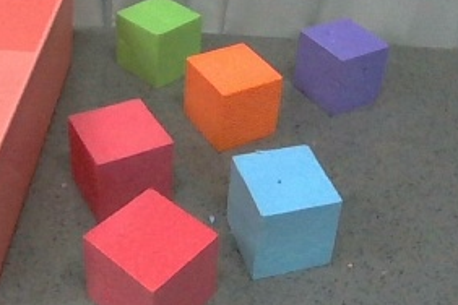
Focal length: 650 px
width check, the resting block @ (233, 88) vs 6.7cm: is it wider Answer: Yes
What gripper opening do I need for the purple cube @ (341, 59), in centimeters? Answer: 8.3cm
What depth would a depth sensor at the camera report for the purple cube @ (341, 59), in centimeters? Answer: 57.4cm
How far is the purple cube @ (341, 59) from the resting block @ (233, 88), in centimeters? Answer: 11.3cm
